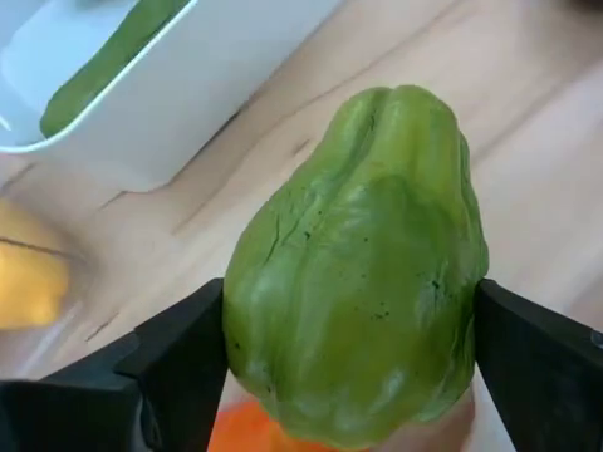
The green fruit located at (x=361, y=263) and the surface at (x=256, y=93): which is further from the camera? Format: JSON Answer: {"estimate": "surface at (x=256, y=93)"}
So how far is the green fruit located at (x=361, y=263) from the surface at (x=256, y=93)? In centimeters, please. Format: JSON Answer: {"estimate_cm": 14.8}
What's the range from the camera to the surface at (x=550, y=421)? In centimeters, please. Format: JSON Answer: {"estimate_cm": 7.2}
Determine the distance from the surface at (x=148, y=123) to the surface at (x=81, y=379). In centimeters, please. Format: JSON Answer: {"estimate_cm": 11.6}
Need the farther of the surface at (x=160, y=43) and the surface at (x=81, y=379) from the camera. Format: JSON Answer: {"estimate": "surface at (x=160, y=43)"}
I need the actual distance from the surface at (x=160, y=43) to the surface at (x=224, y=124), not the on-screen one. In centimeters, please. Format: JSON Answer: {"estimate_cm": 8.2}
